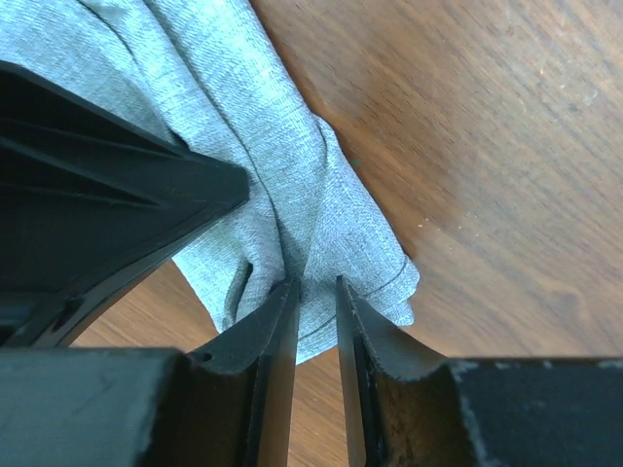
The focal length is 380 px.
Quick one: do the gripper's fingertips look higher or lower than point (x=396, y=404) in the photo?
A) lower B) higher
B) higher
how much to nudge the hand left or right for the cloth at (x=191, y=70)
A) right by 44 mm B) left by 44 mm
B) left by 44 mm
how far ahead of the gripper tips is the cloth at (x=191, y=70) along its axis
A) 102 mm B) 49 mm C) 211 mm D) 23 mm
B) 49 mm
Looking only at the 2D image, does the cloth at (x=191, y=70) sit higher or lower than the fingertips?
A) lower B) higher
B) higher
